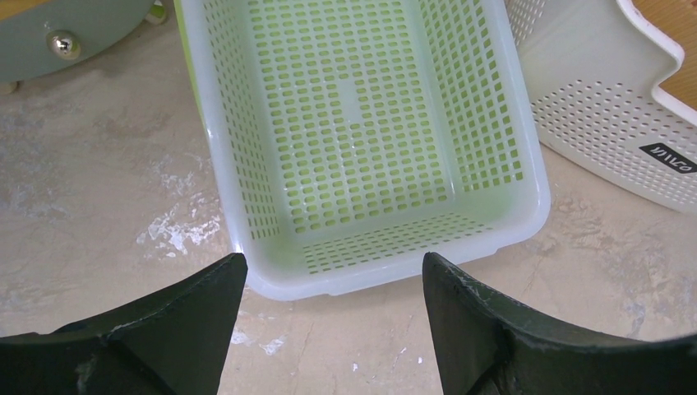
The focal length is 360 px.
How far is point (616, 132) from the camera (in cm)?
33.3
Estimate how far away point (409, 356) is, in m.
0.380
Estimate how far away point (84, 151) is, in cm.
34.3
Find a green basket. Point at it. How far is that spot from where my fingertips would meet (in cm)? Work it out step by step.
Where the fingertips would meet: at (335, 258), depth: about 14.8 cm
Green basket: at (362, 123), depth: about 38.2 cm
Ahead = object depth - fingertip depth = 38.2 - 14.8 = 23.4 cm
Right of the fingertips: about 1.7 cm
Down from the fingertips: about -10.7 cm
Distance = sqrt(ahead^2 + right^2 + down^2) = sqrt(23.4^2 + 1.7^2 + (-10.7)^2) = 25.8 cm
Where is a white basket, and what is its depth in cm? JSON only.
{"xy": [609, 123], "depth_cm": 32.7}
